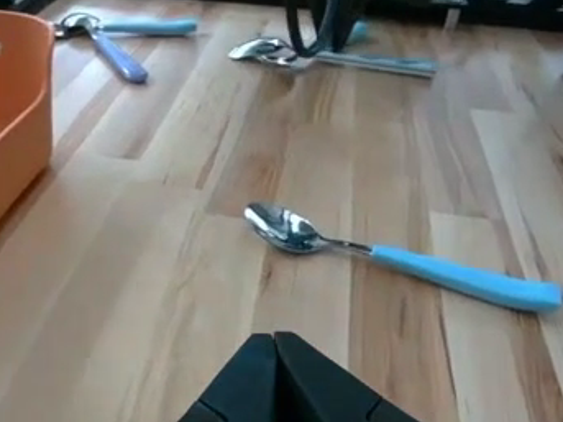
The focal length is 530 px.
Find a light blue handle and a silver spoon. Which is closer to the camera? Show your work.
Light blue handle: at (522, 294), depth ≈ 24.4 cm
Silver spoon: at (284, 229), depth ≈ 27.8 cm
Compare the depths: 24.4 < 27.8
Answer: light blue handle
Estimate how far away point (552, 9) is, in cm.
53.0
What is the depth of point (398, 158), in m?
0.350
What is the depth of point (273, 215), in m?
0.282
